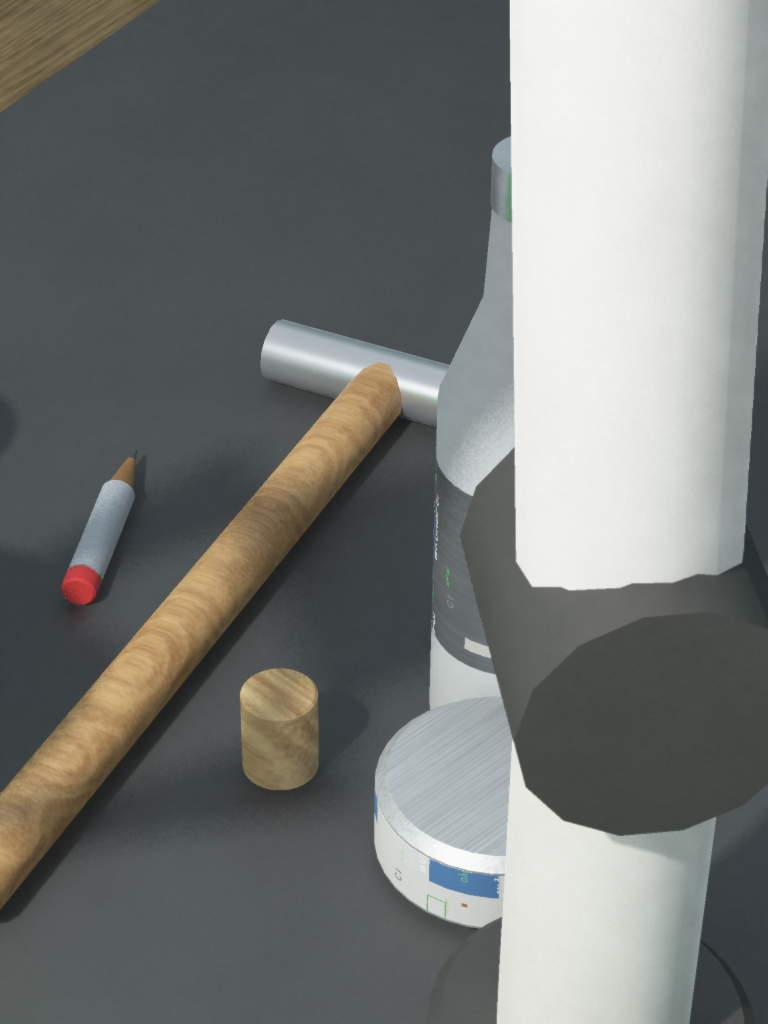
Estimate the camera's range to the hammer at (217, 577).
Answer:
0.917m
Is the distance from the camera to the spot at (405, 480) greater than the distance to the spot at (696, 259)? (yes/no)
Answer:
yes
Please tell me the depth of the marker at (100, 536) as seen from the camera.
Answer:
0.954m
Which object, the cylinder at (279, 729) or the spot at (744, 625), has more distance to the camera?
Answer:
the cylinder at (279, 729)
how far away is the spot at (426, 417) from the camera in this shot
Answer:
1.025m
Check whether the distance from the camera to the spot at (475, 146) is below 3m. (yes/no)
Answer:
yes
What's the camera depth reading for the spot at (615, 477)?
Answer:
0.576m
